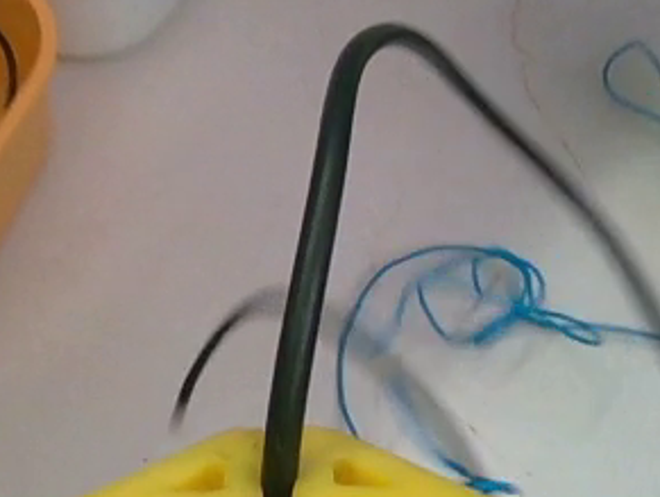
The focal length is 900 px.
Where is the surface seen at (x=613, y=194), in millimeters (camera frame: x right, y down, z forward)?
(119, -24, 384)

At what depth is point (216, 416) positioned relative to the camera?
0.32 metres

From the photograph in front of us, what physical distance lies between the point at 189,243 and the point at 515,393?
13.3 cm

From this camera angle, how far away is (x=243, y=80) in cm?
39.4

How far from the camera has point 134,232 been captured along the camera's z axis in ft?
1.14

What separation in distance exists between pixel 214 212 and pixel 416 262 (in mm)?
82

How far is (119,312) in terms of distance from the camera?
0.33m

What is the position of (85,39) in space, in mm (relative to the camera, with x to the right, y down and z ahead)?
(-105, -89, 370)

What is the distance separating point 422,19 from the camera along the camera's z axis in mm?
427

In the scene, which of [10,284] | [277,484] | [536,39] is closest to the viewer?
[277,484]

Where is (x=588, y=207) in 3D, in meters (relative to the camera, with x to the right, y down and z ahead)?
(0.107, -0.018, 0.379)

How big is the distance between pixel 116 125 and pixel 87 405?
0.404 ft

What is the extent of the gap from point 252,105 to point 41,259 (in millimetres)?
114

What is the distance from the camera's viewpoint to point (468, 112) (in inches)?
15.71

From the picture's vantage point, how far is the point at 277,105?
38.9cm

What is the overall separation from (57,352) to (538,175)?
20.9 centimetres

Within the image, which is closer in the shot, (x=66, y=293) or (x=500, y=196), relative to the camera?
(x=66, y=293)

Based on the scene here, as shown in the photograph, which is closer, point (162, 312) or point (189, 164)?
point (162, 312)

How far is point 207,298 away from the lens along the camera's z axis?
338mm

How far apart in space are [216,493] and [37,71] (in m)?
0.26

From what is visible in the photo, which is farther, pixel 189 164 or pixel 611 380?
pixel 189 164

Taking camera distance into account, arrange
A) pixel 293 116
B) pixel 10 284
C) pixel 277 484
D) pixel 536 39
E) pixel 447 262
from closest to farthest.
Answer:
pixel 277 484 < pixel 10 284 < pixel 447 262 < pixel 293 116 < pixel 536 39

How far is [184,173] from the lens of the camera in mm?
365
